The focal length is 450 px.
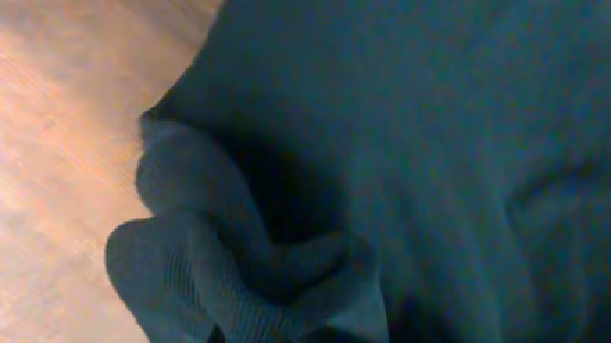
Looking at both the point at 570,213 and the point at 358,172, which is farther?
the point at 570,213

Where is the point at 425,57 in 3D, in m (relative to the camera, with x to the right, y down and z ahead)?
(0.058, -0.056, 0.230)

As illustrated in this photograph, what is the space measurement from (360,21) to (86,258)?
16.5cm

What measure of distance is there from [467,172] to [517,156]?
0.03m

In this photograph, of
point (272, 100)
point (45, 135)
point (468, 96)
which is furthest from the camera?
point (468, 96)

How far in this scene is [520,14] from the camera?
0.24m

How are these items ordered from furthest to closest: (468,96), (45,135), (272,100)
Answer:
1. (468,96)
2. (272,100)
3. (45,135)

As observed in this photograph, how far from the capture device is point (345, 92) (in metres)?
0.22

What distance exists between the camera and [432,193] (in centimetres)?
23.1

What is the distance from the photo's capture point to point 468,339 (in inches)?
9.03

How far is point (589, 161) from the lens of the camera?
0.818 ft

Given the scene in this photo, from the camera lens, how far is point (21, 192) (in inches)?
6.86

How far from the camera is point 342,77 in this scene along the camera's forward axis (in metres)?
0.22

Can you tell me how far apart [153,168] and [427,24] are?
14.9 cm

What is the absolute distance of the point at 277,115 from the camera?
0.681ft

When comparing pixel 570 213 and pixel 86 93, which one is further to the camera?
pixel 570 213

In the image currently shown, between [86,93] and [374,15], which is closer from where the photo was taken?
[86,93]

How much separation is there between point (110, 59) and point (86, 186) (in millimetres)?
56

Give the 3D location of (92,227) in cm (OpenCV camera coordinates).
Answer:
(-9.1, 2.4, 18.3)

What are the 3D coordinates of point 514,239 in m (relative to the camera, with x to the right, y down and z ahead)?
(0.105, 0.035, 0.241)

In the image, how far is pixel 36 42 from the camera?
179 millimetres

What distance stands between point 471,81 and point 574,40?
61 mm

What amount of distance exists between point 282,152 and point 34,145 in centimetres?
10.7
